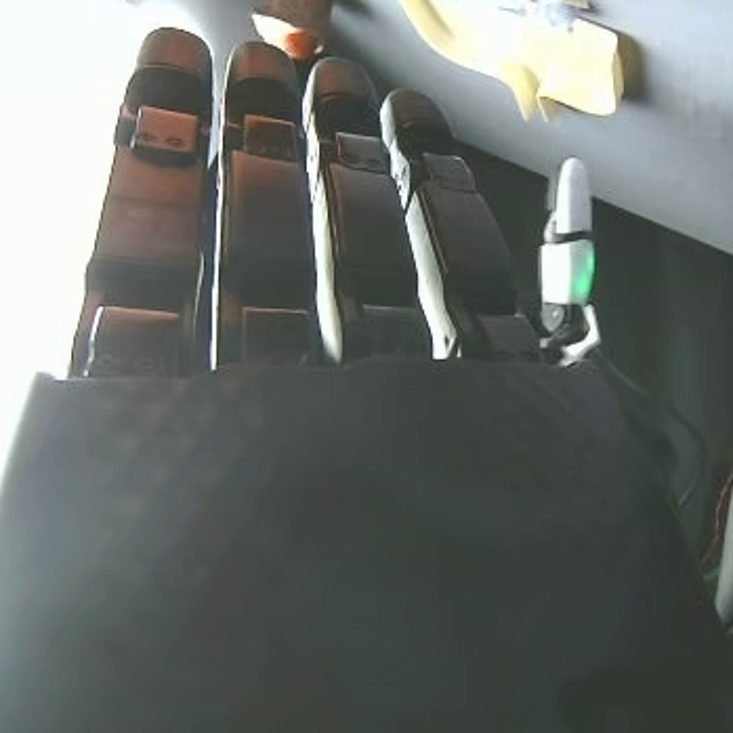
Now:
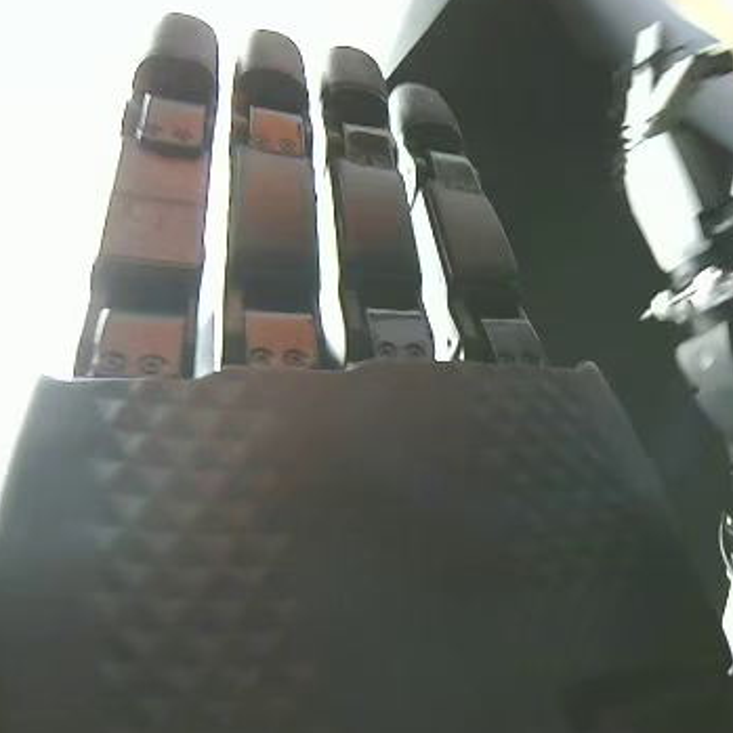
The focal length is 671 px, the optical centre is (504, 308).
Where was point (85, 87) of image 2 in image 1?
out of view
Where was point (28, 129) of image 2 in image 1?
out of view
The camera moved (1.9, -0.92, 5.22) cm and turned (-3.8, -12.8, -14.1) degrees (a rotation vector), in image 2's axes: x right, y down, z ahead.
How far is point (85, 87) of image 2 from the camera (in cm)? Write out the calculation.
Same point in image 1: out of view, so can't triangulate
Depth by eye ~ 52.4 cm
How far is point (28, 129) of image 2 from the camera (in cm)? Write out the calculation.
Same point in image 1: out of view, so can't triangulate
Depth by eye ~ 51.1 cm
